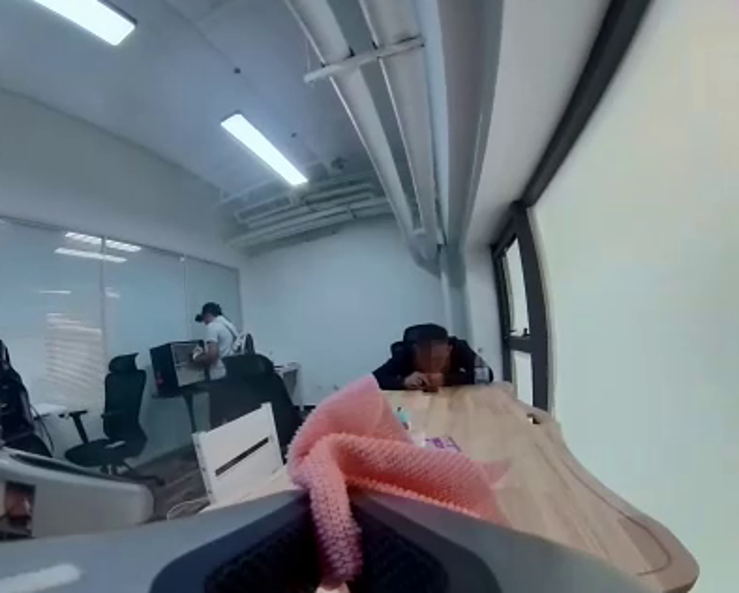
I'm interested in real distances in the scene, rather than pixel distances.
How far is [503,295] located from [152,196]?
391.9 centimetres

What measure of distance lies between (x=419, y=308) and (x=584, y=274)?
8.683ft

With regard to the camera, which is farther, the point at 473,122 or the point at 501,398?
the point at 473,122

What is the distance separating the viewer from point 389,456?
10.4cm

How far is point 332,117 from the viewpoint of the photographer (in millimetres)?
2709

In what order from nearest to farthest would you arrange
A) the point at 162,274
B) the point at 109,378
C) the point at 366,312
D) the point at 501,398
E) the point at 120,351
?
1. the point at 501,398
2. the point at 109,378
3. the point at 120,351
4. the point at 162,274
5. the point at 366,312

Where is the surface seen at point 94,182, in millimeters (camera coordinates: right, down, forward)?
(-2678, -1294, 2062)

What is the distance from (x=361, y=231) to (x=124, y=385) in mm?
3397

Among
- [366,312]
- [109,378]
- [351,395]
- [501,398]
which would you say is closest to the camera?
[351,395]

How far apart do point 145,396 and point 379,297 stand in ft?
10.067

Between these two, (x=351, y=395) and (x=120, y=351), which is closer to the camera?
(x=351, y=395)

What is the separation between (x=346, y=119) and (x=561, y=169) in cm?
227.8

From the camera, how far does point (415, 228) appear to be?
2959 mm

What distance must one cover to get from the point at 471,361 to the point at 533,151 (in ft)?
3.488

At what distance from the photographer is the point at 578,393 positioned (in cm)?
118.4

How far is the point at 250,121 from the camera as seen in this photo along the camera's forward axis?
1989mm

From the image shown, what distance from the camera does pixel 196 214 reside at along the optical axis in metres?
3.452

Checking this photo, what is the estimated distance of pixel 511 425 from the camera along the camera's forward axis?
2.505 feet

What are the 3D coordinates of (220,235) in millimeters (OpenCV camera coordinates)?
(-2200, -981, 3923)

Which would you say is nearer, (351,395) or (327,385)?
(351,395)

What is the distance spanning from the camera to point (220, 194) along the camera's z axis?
12.462ft

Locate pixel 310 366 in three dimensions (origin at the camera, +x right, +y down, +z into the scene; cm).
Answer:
(-86.8, 102.8, 399.5)

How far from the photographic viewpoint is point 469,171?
1727 millimetres
